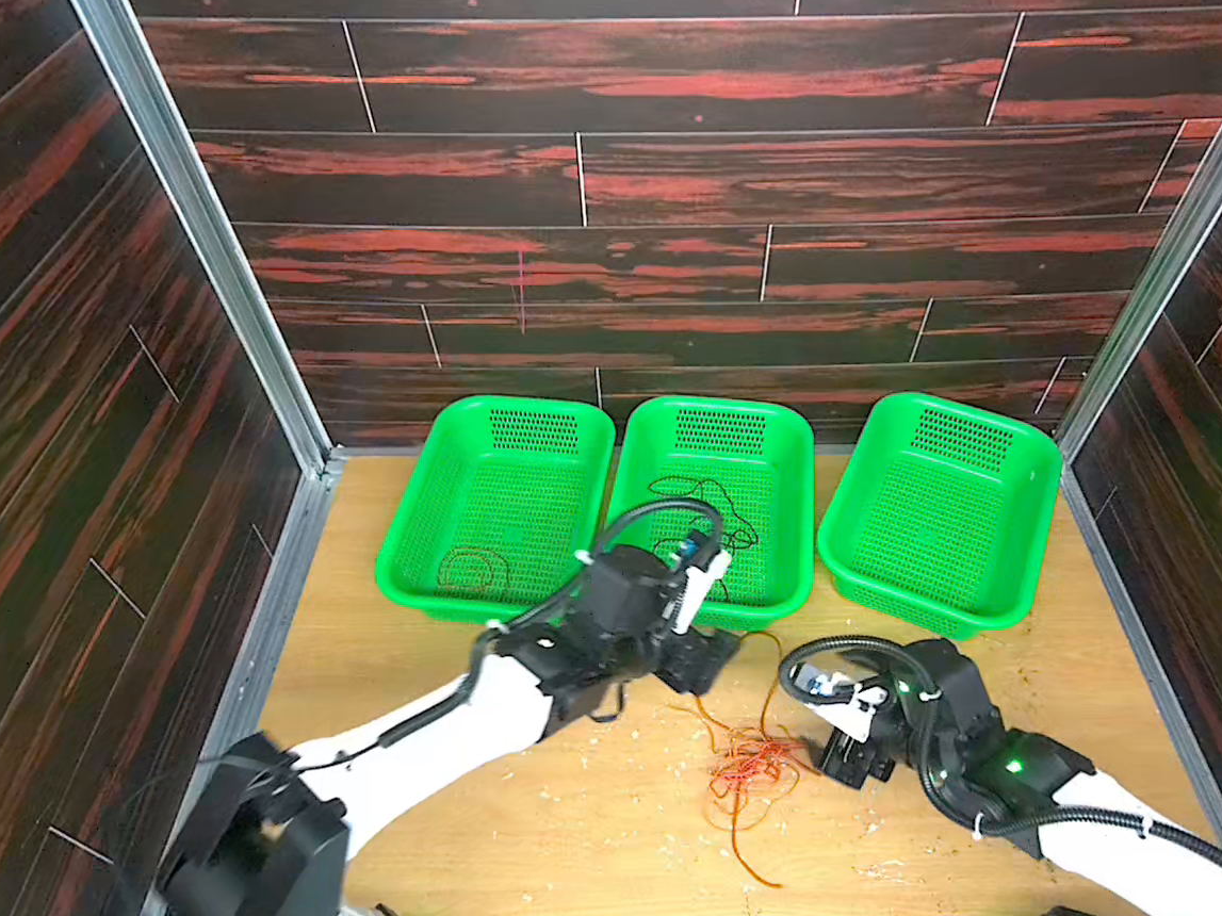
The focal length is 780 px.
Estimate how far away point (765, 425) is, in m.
1.163
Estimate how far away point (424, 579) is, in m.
1.060
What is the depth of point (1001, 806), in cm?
58.6
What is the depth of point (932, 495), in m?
1.162
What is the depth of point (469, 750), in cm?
52.8
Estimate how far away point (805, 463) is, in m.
1.081
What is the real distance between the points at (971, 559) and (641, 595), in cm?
62.7
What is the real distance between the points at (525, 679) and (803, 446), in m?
0.649
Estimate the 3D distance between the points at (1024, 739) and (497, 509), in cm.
76.6
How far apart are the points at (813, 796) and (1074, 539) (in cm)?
56.2
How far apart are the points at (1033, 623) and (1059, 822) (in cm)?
52.4
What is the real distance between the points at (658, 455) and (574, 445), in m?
0.130
